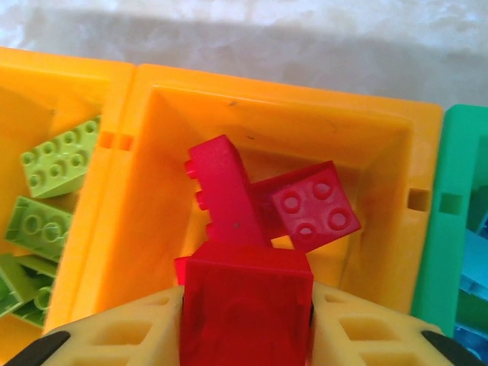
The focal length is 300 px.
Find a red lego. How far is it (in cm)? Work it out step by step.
Pixel: (246, 316)
Endpoints: (183, 303), (310, 311)
Size in pixels = sqrt((310 - 183)**2 + (311 - 303)**2) = 127 px
Actual size ~ 3.2 cm
Distance from the camera = focal length * actual size / size in pixels = 300 * 3.2 / 127 = 7.6 cm
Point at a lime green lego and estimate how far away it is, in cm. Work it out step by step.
Pixel: (38, 228)
Endpoints: (30, 250), (46, 205)
Size in pixels = sqrt((46 - 30)**2 + (250 - 205)**2) = 48 px
Actual size ~ 3.1 cm
Distance from the camera = focal length * actual size / size in pixels = 300 * 3.1 / 48 = 19.4 cm
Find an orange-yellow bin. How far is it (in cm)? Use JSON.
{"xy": [285, 129], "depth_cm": 13.6}
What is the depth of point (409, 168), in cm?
10.3
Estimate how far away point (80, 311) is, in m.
0.115
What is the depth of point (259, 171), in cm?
18.6
